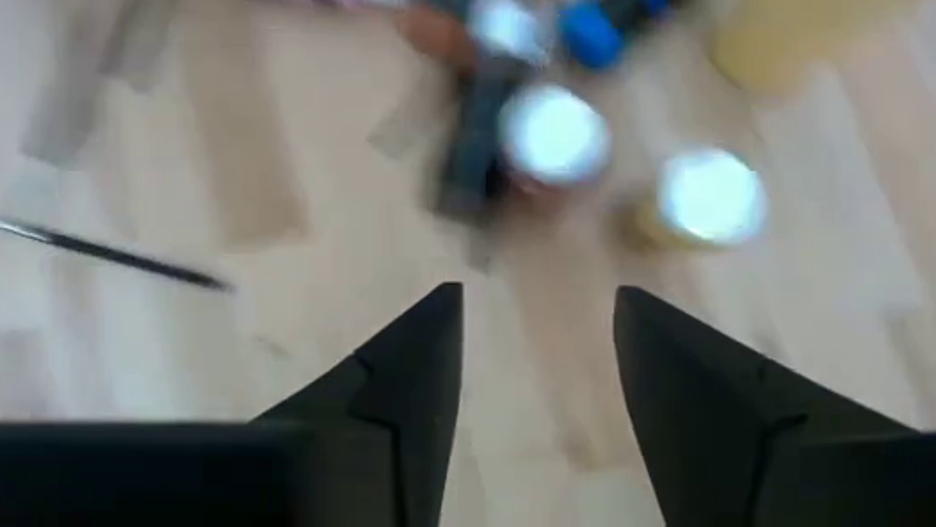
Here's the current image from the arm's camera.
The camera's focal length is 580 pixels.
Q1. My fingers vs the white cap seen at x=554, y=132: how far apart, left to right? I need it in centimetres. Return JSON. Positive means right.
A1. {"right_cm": 1.1}

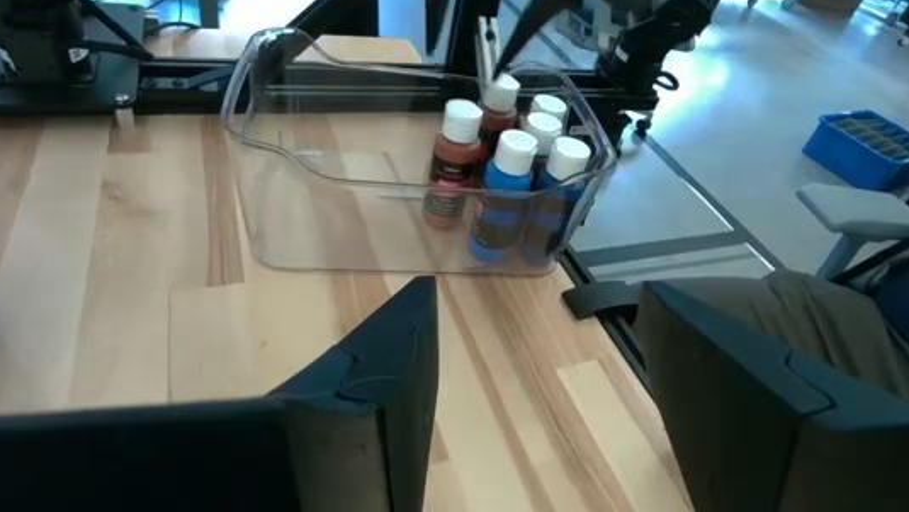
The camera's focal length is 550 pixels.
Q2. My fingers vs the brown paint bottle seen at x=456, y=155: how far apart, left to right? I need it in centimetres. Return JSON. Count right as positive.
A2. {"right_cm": -4.7}

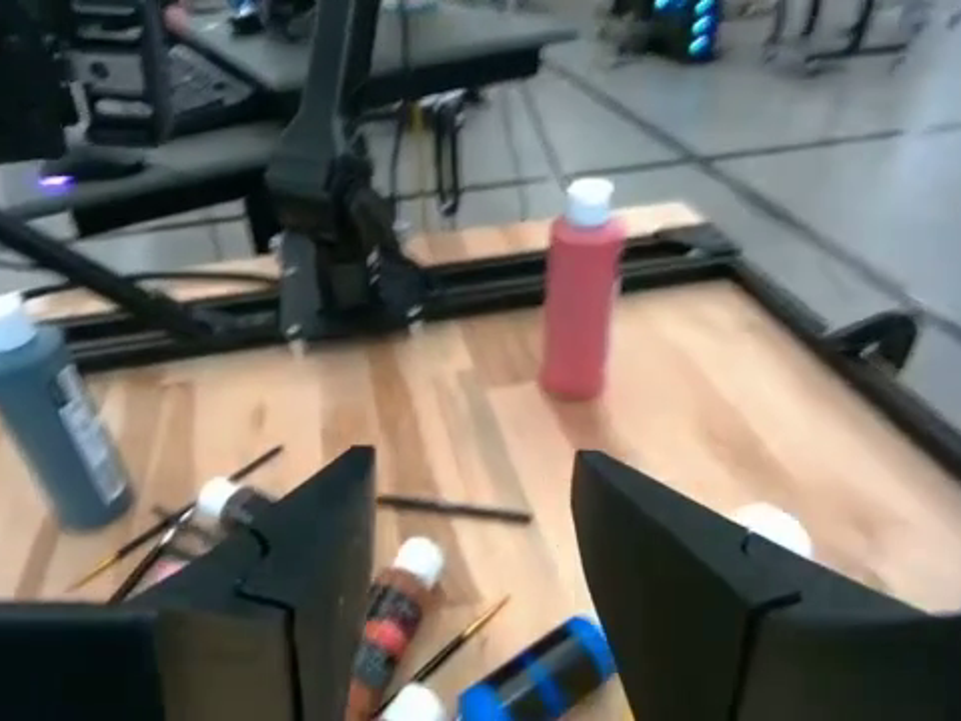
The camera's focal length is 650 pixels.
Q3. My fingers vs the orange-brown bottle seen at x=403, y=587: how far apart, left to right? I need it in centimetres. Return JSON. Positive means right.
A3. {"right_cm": -1.7}

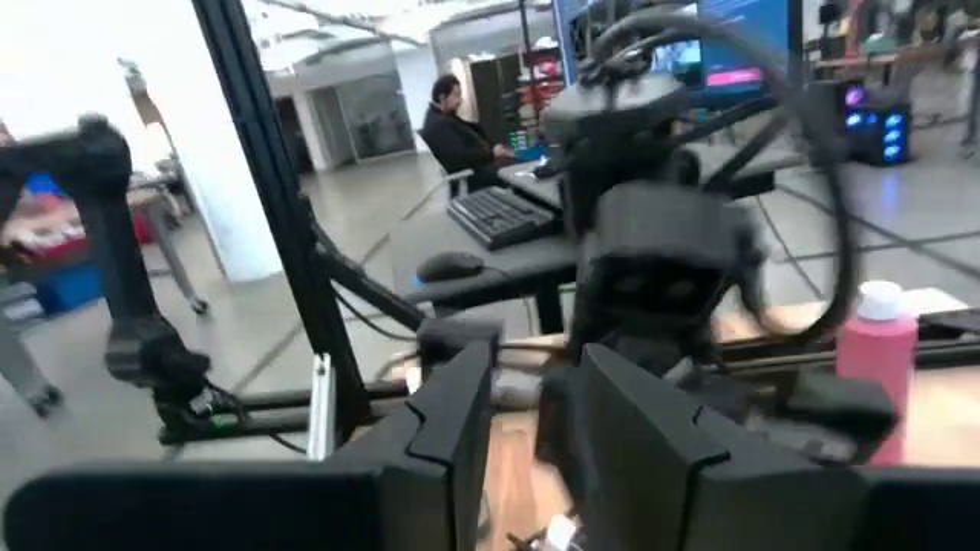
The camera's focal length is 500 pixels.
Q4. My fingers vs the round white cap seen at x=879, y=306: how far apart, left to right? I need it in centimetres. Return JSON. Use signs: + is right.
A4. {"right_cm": 28.7}

